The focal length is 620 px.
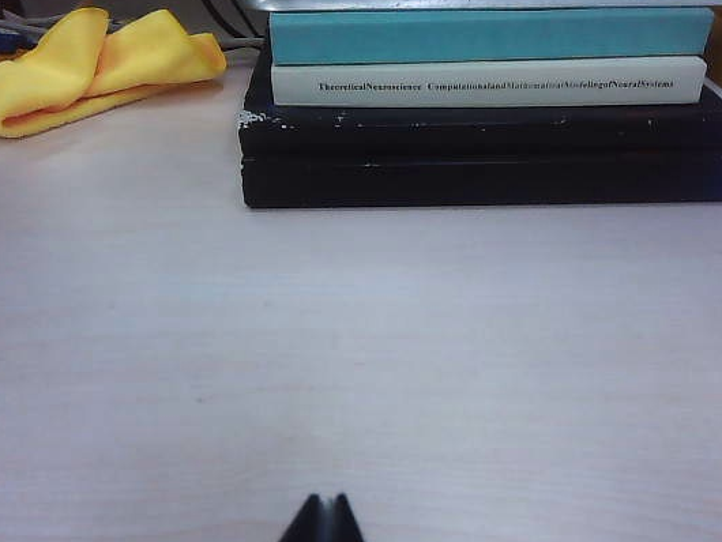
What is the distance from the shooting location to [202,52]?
49.2cm

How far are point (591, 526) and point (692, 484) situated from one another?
0.044 meters

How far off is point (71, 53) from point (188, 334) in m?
0.302

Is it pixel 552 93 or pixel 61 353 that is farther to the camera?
pixel 552 93

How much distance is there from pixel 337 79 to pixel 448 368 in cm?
18.3

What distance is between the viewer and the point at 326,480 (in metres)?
0.227

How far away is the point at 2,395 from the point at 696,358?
0.968 ft

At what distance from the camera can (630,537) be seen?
0.680 ft

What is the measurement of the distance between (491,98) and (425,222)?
83mm

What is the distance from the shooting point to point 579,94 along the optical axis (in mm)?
357

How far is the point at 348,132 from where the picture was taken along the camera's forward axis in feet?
1.147

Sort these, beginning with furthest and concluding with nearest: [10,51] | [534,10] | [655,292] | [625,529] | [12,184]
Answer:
[10,51] → [12,184] → [534,10] → [655,292] → [625,529]

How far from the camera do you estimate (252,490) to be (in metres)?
0.225

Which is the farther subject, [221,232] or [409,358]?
[221,232]

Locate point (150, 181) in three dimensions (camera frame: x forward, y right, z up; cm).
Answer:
(39.4, -13.2, 5.6)

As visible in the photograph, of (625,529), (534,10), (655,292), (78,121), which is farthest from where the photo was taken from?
(78,121)

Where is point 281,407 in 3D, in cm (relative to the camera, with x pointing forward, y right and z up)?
(25.3, -3.2, -5.5)

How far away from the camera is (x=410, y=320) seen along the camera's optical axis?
291 mm

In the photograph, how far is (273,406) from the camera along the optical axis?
254 millimetres

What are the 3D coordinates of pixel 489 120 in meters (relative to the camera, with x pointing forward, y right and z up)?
(0.349, 0.073, 0.086)

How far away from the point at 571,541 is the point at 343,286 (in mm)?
155

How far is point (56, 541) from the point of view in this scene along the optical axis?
21.3 cm

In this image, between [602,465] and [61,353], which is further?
[61,353]
